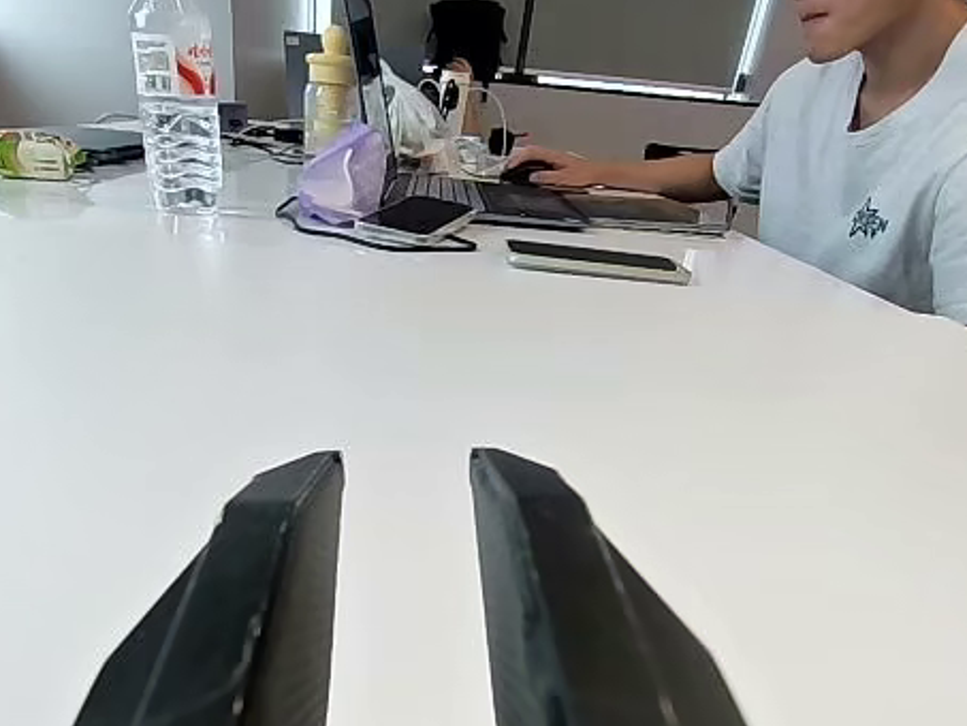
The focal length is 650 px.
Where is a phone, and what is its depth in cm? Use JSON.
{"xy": [526, 255], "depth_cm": 58.9}
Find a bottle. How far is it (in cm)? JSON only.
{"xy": [169, 30], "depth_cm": 59.1}
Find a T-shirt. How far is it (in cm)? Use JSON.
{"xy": [933, 208], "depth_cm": 69.5}
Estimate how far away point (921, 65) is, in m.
0.732
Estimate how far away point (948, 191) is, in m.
0.674
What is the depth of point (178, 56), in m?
0.595
